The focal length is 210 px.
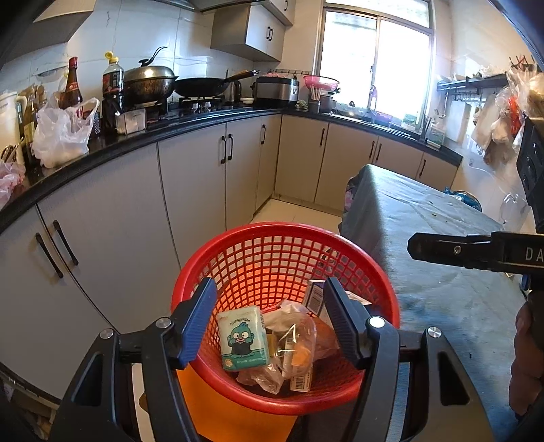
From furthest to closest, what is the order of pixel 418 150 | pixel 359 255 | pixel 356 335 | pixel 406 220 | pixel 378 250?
pixel 418 150, pixel 406 220, pixel 378 250, pixel 359 255, pixel 356 335

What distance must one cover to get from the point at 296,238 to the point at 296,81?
159.6 cm

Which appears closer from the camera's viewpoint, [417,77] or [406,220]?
[406,220]

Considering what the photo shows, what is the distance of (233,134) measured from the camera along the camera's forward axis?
2.972 feet

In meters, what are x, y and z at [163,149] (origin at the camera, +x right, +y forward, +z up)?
(-0.329, 0.549, 0.236)

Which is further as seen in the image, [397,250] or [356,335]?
[397,250]

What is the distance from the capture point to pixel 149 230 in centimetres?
59.4

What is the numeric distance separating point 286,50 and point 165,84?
5.129 ft

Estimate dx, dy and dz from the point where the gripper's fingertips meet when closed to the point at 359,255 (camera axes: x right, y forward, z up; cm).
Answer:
(10.1, 9.1, 0.2)

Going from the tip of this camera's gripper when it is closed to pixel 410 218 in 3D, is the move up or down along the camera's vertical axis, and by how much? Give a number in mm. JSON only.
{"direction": "up", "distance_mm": 49}

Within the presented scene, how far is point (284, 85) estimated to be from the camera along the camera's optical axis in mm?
1276

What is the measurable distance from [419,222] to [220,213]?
0.900 meters

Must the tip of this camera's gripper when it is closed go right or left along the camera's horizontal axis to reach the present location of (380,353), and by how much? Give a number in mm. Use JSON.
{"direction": "right", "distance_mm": 38}

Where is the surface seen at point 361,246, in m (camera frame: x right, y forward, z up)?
(0.164, 0.350, -0.036)

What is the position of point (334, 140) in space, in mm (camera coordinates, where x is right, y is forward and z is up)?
(468, 1387, 624)

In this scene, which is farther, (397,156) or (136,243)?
(397,156)

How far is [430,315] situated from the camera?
0.155 m

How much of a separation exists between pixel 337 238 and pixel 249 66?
2143 mm

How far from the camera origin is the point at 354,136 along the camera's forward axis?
4.314 feet

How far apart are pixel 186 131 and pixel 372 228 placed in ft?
2.072

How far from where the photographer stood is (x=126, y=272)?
52.7 cm

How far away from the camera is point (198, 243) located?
91.7 centimetres

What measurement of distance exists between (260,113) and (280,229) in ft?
3.464

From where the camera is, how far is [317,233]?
0.250 meters

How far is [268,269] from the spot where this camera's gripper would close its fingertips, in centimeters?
14.6

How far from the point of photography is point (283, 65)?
1.613 meters

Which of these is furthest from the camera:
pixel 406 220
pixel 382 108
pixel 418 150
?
pixel 382 108
